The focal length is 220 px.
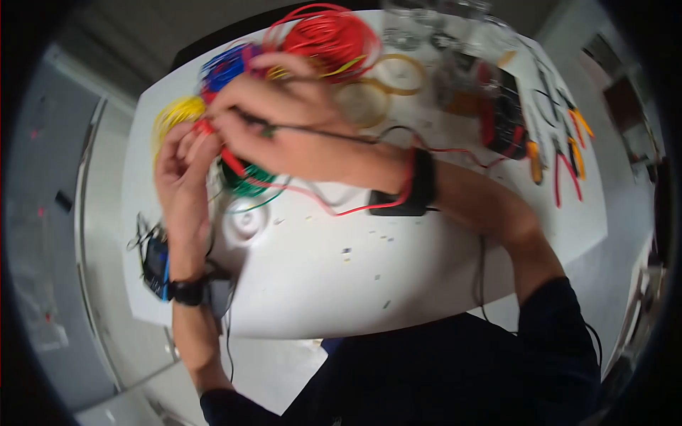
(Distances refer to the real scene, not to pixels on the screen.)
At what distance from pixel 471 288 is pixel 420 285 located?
8.1 cm

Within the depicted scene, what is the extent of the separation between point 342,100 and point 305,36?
0.147 metres

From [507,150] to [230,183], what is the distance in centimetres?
41.7

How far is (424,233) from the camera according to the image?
0.270m

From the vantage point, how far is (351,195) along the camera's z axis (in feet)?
0.927

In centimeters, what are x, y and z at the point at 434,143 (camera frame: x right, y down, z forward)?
(13.9, -9.9, 28.4)

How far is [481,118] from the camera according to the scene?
26.8 centimetres

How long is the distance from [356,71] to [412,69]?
0.093m

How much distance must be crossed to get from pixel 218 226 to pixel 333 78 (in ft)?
0.936

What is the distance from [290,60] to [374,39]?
0.821 feet

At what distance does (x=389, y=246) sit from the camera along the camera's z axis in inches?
10.69

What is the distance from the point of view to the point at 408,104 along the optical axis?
0.947ft

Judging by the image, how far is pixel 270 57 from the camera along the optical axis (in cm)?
16.1

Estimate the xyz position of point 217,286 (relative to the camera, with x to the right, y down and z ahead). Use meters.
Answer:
(-0.154, 0.095, 0.237)

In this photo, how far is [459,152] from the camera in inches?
10.58

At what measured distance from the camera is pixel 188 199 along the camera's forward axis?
19.0 centimetres

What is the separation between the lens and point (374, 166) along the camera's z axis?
0.187 metres

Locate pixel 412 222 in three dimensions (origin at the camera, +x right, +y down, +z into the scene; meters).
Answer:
(0.096, 0.012, 0.271)
